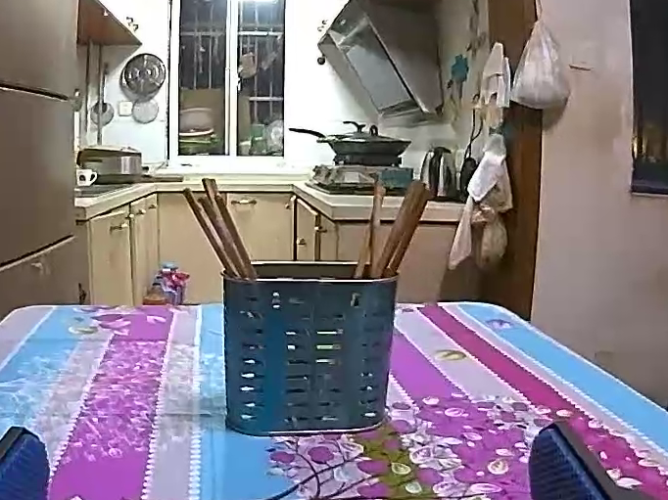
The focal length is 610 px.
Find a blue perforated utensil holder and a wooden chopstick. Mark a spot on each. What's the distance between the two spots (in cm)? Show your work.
Blue perforated utensil holder: pixel (307, 335), depth ≈ 49.6 cm
Wooden chopstick: pixel (415, 198), depth ≈ 52.6 cm
Gap across the image ≈ 15.2 cm
Depth gap = 52.6 − 49.6 = 3.0 cm
Distance = √(gap across the image² + depth gap²) = √(15.2² + 3.0²) = 15.5 cm
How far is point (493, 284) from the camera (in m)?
1.894
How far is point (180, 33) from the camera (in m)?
3.698
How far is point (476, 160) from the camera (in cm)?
204.8
